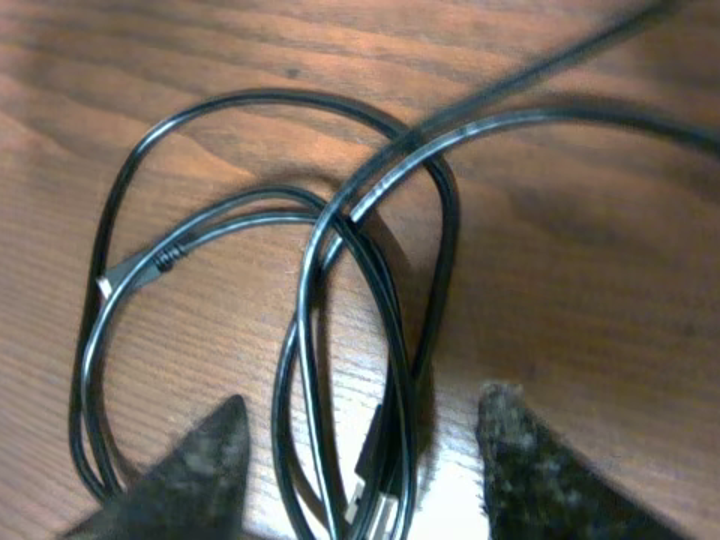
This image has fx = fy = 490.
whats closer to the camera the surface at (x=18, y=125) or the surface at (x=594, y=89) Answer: Of the surface at (x=18, y=125) and the surface at (x=594, y=89), the one in front from the camera's view is the surface at (x=594, y=89).
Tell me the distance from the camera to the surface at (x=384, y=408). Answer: The distance between the lens and the surface at (x=384, y=408) is 13.9 cm.
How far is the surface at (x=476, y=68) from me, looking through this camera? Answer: Relative to the camera, the surface at (x=476, y=68) sits at a depth of 14.1 cm.
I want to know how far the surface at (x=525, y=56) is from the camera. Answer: Measured from the camera, the surface at (x=525, y=56) is 13.8 cm away.
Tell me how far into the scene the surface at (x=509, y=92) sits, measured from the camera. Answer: Along the camera's viewing axis, the surface at (x=509, y=92) is 13.8 cm out.
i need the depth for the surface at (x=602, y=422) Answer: The image puts the surface at (x=602, y=422) at a depth of 12.5 cm.
